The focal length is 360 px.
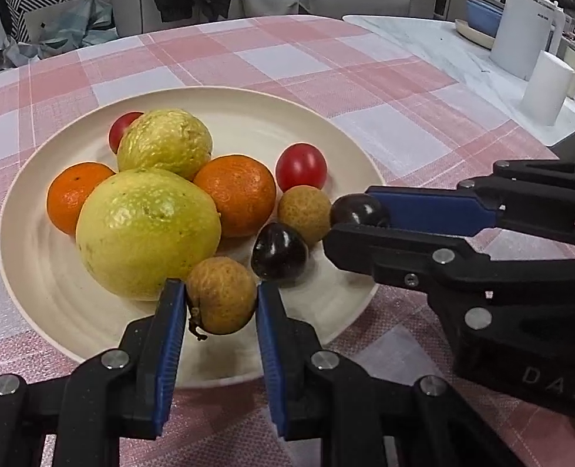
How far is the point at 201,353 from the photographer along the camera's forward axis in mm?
134

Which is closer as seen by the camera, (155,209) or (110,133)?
(155,209)

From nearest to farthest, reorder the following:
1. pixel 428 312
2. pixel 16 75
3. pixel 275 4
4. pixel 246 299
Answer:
pixel 246 299, pixel 428 312, pixel 16 75, pixel 275 4

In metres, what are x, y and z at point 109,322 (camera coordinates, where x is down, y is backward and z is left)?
(0.039, -0.135, 0.072)

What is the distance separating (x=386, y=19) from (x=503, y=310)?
1019 mm

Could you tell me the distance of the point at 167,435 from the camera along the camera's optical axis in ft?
0.38

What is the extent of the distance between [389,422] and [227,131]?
197mm

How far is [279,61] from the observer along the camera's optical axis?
1.094 ft

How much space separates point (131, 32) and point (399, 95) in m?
1.14

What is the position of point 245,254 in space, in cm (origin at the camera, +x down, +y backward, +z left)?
(1.0, -16.9, 1.9)

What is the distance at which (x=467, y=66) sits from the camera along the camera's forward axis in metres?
0.71

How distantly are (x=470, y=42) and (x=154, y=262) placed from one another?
1.12 metres

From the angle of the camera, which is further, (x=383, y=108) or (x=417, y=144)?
(x=383, y=108)

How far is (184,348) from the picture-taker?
135 millimetres

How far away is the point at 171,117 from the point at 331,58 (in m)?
0.26

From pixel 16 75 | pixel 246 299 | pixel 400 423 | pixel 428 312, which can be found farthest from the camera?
pixel 16 75

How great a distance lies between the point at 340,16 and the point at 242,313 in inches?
54.91

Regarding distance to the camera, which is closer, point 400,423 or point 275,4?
point 400,423

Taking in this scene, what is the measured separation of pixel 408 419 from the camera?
0.235ft

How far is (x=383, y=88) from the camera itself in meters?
0.32

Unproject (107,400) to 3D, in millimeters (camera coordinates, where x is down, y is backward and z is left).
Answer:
(37, -63, 36)

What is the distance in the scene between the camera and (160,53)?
1.062 ft

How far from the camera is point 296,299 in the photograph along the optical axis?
15.8 cm
